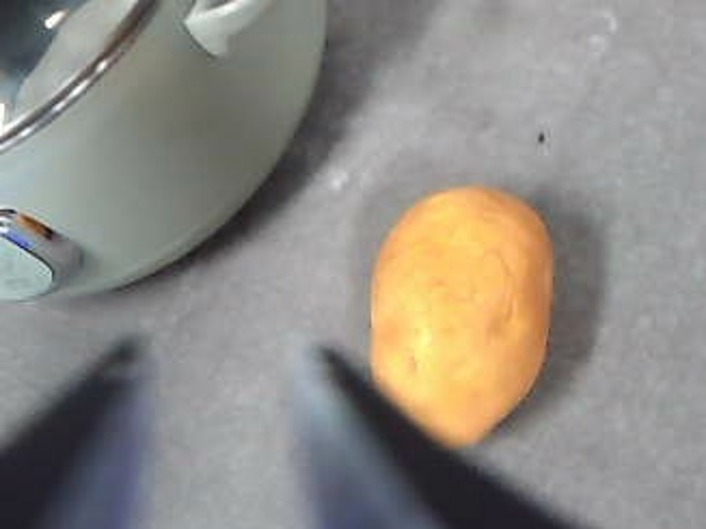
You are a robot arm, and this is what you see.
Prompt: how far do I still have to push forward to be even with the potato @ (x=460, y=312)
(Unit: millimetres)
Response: 164 mm

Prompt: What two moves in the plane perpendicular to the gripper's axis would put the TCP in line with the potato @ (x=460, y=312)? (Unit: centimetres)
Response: Right by 7.8 cm and down by 8.6 cm

